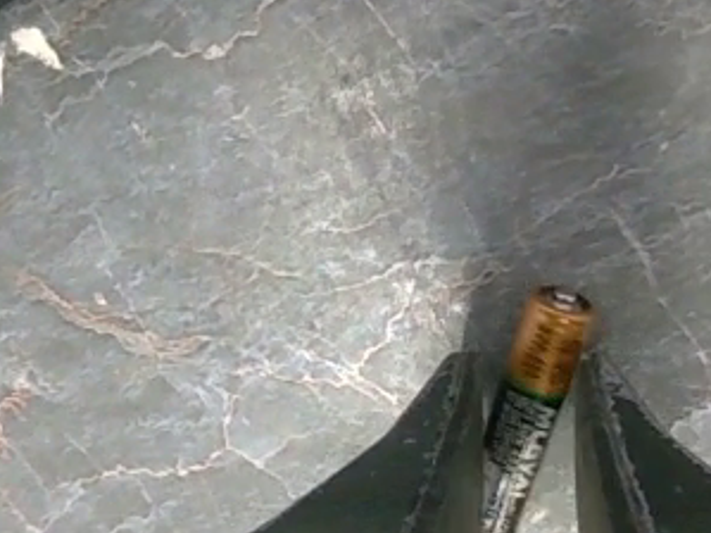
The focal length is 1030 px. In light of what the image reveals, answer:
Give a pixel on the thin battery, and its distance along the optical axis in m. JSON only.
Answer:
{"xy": [531, 410], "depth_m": 0.148}

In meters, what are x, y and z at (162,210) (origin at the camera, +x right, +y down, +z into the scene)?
(-0.027, -0.008, 0.158)

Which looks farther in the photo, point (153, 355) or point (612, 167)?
point (153, 355)

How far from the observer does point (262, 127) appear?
0.150m

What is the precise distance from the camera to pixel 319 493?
0.097 m

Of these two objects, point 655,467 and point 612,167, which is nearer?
point 655,467

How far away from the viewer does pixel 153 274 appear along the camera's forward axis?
0.532 feet

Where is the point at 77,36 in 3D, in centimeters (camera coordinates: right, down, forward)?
(-3.8, -3.2, 15.3)

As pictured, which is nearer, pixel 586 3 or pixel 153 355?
pixel 586 3

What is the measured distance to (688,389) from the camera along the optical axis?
145 millimetres

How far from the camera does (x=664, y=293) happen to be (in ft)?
0.465

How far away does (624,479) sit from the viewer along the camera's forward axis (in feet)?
0.309

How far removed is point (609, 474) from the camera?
3.79 inches

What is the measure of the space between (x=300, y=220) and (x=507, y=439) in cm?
4.4

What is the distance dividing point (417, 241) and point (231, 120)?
0.031 meters

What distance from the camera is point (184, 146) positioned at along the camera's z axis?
6.06 inches

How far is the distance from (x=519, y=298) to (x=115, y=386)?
0.066 meters
